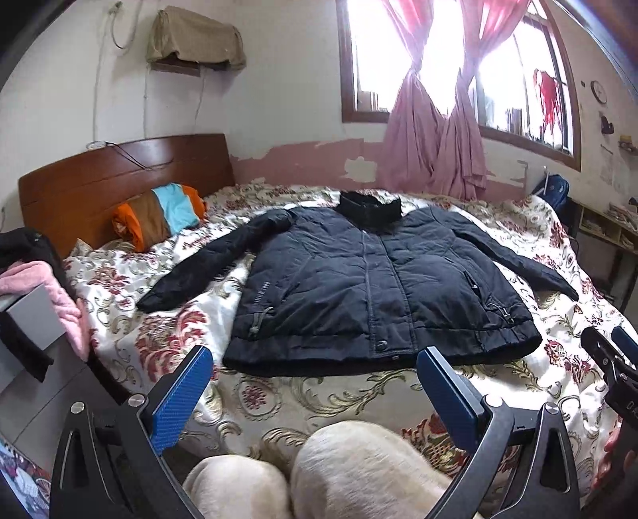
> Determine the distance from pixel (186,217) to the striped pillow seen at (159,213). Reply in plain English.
About 5.9in.
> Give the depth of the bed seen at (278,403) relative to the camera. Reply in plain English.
10.2in or so.
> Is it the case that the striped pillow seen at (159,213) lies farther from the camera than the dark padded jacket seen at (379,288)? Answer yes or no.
yes
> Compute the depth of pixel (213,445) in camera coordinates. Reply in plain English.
9.7in.
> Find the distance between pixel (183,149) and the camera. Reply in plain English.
Roughly 47.5in.
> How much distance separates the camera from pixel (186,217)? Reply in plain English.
The camera is 42.1in from pixel (186,217).
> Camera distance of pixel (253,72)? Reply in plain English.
Depth: 51.9in.
